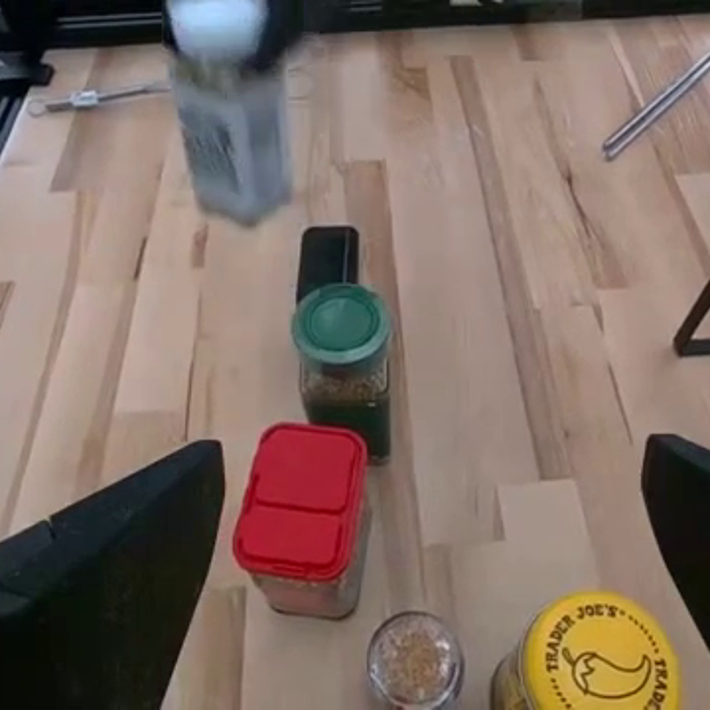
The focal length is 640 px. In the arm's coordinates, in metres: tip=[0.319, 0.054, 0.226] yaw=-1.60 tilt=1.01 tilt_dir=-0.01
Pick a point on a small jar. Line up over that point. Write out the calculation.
Small jar: at (415, 663)
Spot straight below the gripper: (420, 678)
Gap right in the picture ≈ -0.002 m
Gap up in the picture ≈ 0.005 m
Picture right, in the arm's axes = (cos(yaw), sin(yaw)) = (cos(-1.60), sin(-1.60)) = (-0.029, -1.000)
Picture up, in the arm's axes = (-sin(yaw), cos(yaw)) = (1.000, -0.029)
Move = gap right × picture right + gap up × picture up = -0.002 × (-0.029, -1.000) + 0.005 × (1.000, -0.029) = (0.005, 0.002) m
Target = tip + move = (0.319, 0.054) + (0.005, 0.002) = (0.324, 0.056) m
Length of the move = √(0.005² + 0.002²) = 0.005 m
Lined up already (within 0.02 m)? 0.005 < 0.02, so yes
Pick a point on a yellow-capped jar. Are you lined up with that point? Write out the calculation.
Yellow-capped jar: at (590, 661)
Spot straight below the gripper: (420, 678)
Gap right in the picture ≈ 0.053 m
Gap up in the picture ≈ -0.004 m
Picture right, in the arm's axes = (cos(yaw), sin(yaw)) = (cos(-1.60), sin(-1.60)) = (-0.029, -1.000)
Picture up, in the arm's axes = (-sin(yaw), cos(yaw)) = (1.000, -0.029)
Move = gap right × picture right + gap up × picture up = 0.053 × (-0.029, -1.000) + (-0.004) × (1.000, -0.029) = (-0.006, -0.053) m
Target = tip + move = (0.319, 0.054) + (-0.006, -0.053) = (0.313, 0.001) m
Length of the move = √((-0.006)² + (-0.053)²) = 0.053 m
Lined up (within 0.02 m)? 0.053 ≥ 0.02, so no
